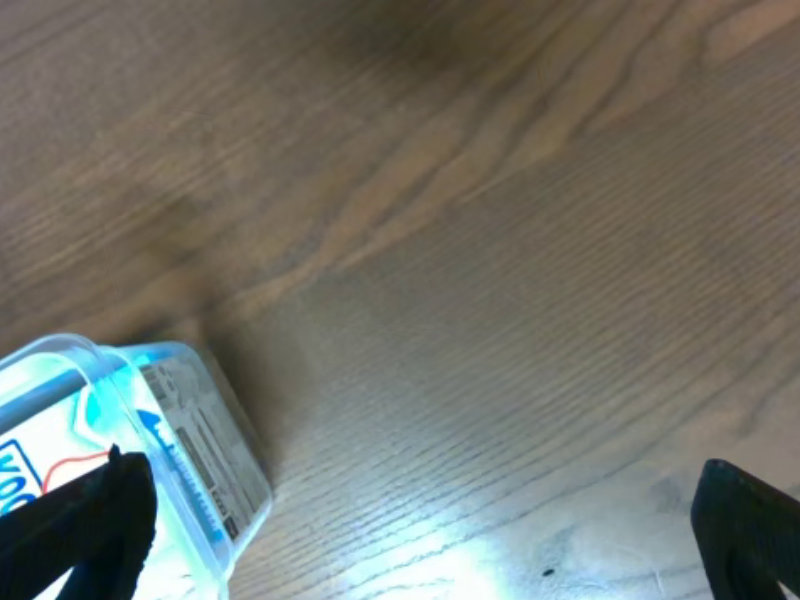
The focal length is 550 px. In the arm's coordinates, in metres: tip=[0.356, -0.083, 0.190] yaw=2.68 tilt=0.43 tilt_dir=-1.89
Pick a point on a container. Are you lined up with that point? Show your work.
Container: pixel (17, 430)
Spot straight below the gripper: (449, 366)
Gap right in the image ≈ -0.221 m
Gap up in the image ≈ -0.033 m
Image right, in the arm's axes = (cos(yaw), sin(yaw)) = (cos(2.68), sin(2.68)) = (-0.895, 0.445)
Image up, in the arm's axes = (-sin(yaw), cos(yaw)) = (-0.445, -0.895)
Move = gap right × image right + gap up × image up = -0.221 × (-0.895, 0.445) + (-0.033) × (-0.445, -0.895) = (0.212, -0.069) m
Target = tip + move = (0.356, -0.083) + (0.212, -0.069) = (0.568, -0.152) m
Length of the move = √(0.212² + (-0.069)²) = 0.223 m
Lined up (within 0.02 m)? 0.223 ≥ 0.02, so no
